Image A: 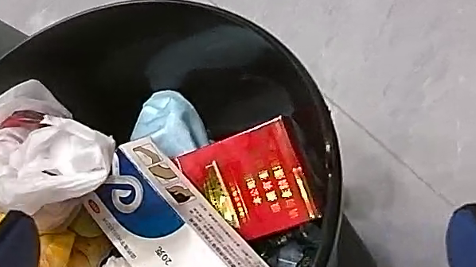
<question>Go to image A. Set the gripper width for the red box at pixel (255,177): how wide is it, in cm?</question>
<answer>5.2 cm.</answer>
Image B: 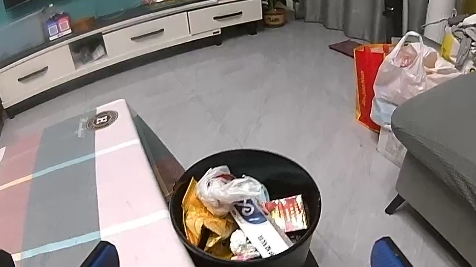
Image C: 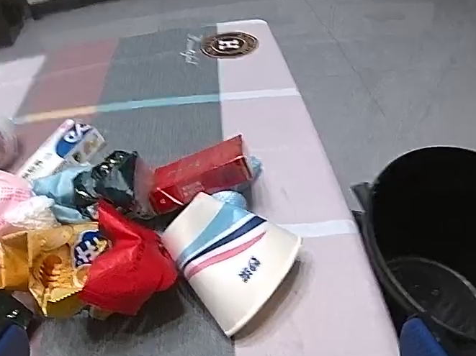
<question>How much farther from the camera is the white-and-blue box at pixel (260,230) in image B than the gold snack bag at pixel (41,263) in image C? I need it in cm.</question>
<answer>15.6 cm.</answer>
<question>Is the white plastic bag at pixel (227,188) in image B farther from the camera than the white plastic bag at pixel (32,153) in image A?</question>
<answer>Yes.</answer>
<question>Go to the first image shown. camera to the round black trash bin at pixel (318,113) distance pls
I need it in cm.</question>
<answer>19.3 cm.</answer>
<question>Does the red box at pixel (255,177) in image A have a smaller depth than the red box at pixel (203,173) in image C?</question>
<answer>Yes.</answer>
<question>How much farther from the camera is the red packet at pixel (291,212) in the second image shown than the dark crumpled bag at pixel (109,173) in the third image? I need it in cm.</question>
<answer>13.5 cm.</answer>
